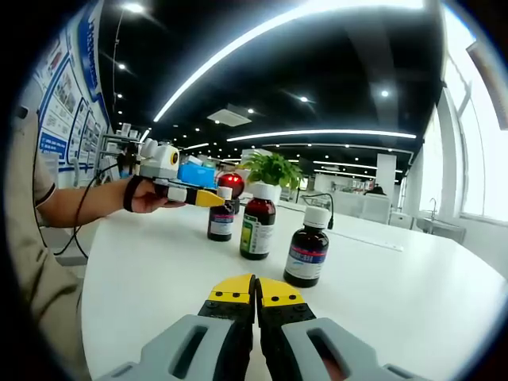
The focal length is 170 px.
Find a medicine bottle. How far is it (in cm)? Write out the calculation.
Pixel: (221, 217)
Edges: (209, 212), (234, 215)
Span in pixels = √((234 − 209)² + (215 − 212)²) = 25 px
Physical span ≈ 4.7 cm
Depth = focal length × physical span / span in pixels = 170 × 4.7 / 25 = 32.0 cm
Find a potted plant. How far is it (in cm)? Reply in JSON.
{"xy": [272, 170], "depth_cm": 95.1}
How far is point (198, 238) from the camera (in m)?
0.300
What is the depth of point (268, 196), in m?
0.246
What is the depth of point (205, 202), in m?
0.277
